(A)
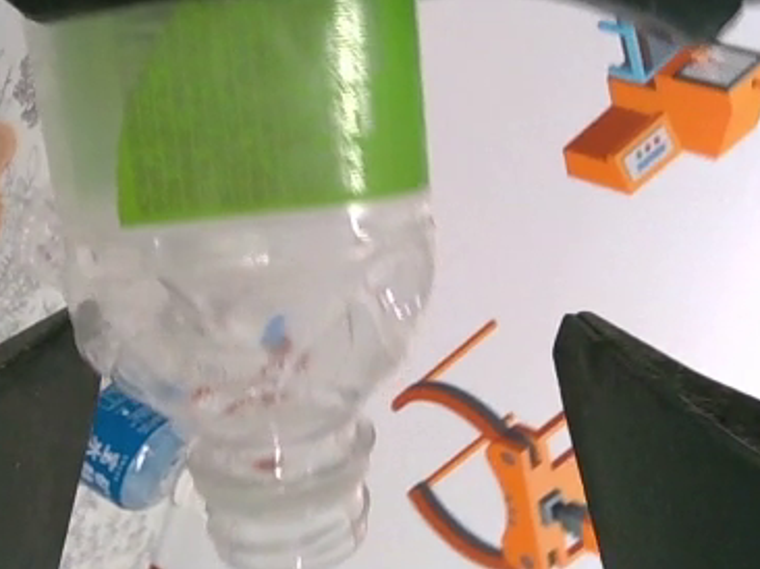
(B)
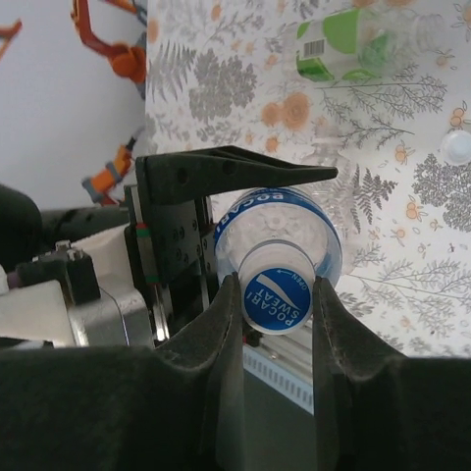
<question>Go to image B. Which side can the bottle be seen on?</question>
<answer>Right</answer>
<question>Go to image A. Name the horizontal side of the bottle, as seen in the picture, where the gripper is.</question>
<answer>Right</answer>
